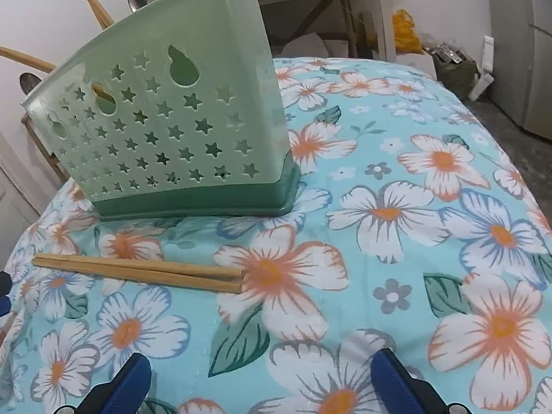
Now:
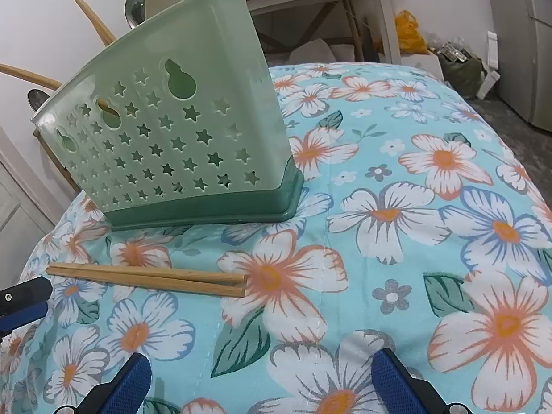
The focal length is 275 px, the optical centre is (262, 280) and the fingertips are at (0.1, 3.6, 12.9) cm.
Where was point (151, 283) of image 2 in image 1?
[143, 276]
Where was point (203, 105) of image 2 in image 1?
[205, 93]
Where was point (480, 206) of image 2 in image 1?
[478, 210]
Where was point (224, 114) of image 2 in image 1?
[227, 104]
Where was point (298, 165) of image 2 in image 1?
[295, 159]
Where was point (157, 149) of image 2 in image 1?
[153, 137]
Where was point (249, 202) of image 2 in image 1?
[246, 195]
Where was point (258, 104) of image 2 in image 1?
[263, 94]
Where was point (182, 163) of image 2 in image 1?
[178, 152]
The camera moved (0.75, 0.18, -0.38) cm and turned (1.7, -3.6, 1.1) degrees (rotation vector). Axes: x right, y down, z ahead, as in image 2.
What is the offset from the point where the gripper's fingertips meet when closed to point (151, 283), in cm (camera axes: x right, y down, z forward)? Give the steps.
Same point in image 1: (143, 276)
Lens distortion: too large to triangulate
Depth ≈ 15.3 cm
Right of the camera ≈ -6.6 cm
Down from the camera ≈ 0.1 cm
From the fingertips = (right, down, depth) − fingertips = (-6.6, 0.1, 15.3) − (0.1, 3.6, 12.9) = (-6.7, -3.5, 2.4) cm
Between the fingers? no
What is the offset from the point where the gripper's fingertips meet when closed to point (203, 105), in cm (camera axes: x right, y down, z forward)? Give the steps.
Same point in image 1: (205, 93)
Lens distortion: large, but it mostly cancels out here
Corrected for the turn = (205, 93) rotated by (-1.7, 3.6, -1.1) degrees = (220, 108)
Shift in x = 220 − 203 = 17 px
Pixels from centre = 220 − 262 = -42 px
Depth = (focal length × move right − pixels from centre × move ahead) ÷ shift = (275 × 0.75 − (-42) × (-0.38)) ÷ 17 = (206.25 − 15.96) ÷ 17 = 190.29 ÷ 17 = 11.2 cm
Right of the camera ≈ -2.9 cm
Down from the camera ≈ -8.5 cm
From the fingertips = (right, down, depth) − fingertips = (-2.9, -8.5, 11.2) − (0.1, 3.6, 12.9) = (-3.0, -12.1, -1.7) cm
Between the fingers? no
